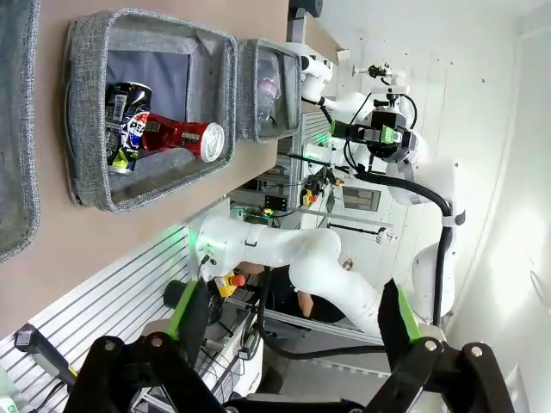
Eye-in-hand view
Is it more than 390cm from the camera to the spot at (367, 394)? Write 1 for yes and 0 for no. 0
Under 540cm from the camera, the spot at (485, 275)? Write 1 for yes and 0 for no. 1
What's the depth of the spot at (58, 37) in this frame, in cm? 23.9cm.
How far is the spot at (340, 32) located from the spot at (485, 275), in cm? 312.3cm.
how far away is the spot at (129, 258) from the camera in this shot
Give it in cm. 62.6cm.
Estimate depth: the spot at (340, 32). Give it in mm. 3071mm.
